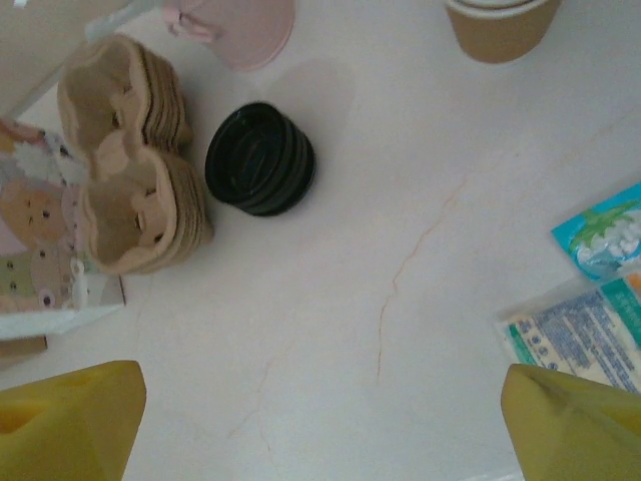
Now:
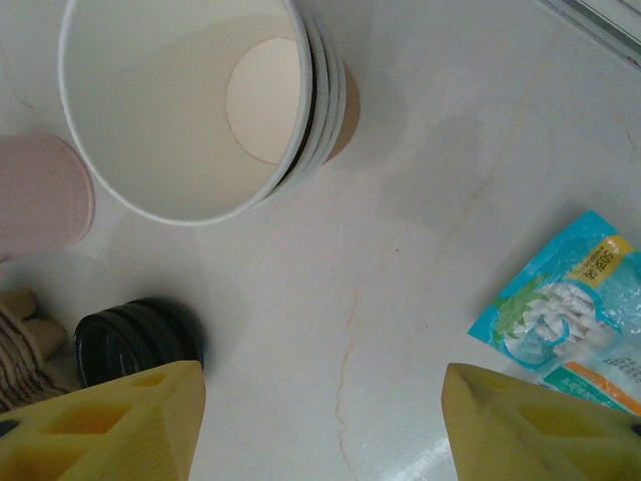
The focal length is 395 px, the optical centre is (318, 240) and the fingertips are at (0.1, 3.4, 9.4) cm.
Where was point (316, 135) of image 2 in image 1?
out of view
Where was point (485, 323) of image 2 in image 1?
[568, 228]
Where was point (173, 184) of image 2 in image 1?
out of view
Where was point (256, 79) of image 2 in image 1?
out of view
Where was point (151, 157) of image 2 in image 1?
out of view
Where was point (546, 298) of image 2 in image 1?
[632, 220]
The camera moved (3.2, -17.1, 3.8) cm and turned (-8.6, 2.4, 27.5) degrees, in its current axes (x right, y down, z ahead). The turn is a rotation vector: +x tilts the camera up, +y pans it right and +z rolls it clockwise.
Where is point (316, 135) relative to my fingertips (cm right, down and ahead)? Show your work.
Same point in image 1: out of view, so can't triangulate
Depth by eye ~ 13.3 cm
Right of the camera = (x - centre x) * depth / focal length = (316 - 318) * 13.3 / 395 = -0.1 cm
Down from the camera = (y - centre y) * depth / focal length = (135 - 240) * 13.3 / 395 = -3.5 cm
Offset = (right, down, depth) - fingertips = (-0.1, -3.5, 13.3) - (0.1, 3.4, 9.4) = (-0.2, -6.9, 3.9) cm
Between the fingers? no
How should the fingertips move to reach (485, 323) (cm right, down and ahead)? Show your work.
Same point in image 1: (568, 228)
Lens distortion: small
With the camera's turn undone = (568, 228) rotated by (8.6, -2.4, -27.5) degrees = (507, 58)
Parallax in y = 58 - 323 = -265 px
Pixels from centre = 58 - 240 = -182 px
Depth = (focal length * move down - pixels from centre * move ahead) / parallax = (395 * (-17.1) - (-182) * 3.8) / (-265) = (-6754.5 - (-691.6)) / (-265) = -6062.9 / (-265) = 22.9 cm
Right of the camera = (x - centre x) * depth / focal length = (485 - 318) * 22.9 / 395 = 9.7 cm
Down from the camera = (y - centre y) * depth / focal length = (323 - 240) * 22.9 / 395 = 4.8 cm
Offset = (right, down, depth) - fingertips = (9.7, 4.8, 22.9) - (0.1, 3.4, 9.4) = (9.6, 1.4, 13.5) cm
Between the fingers? no
